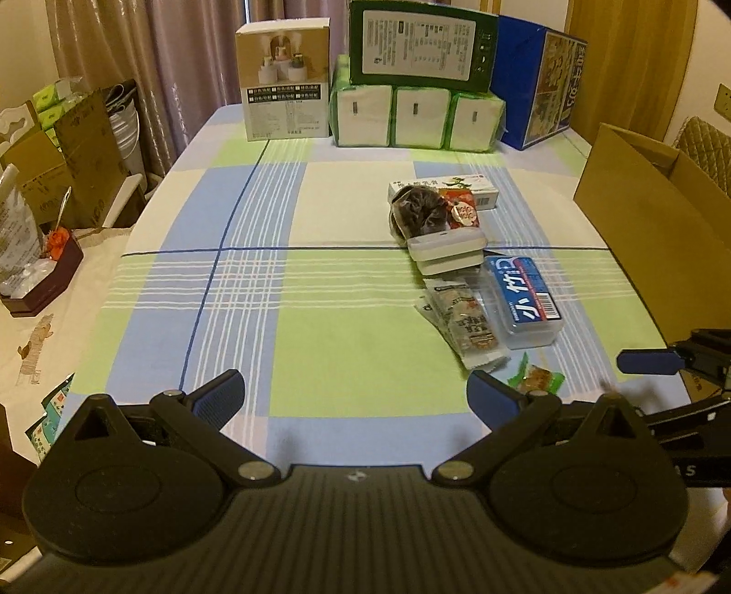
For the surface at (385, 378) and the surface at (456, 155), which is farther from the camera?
The surface at (456, 155).
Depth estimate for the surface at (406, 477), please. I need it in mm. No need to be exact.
59 millimeters.
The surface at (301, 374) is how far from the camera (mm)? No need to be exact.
243 millimeters.
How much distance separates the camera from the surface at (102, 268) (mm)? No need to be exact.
681 millimeters.
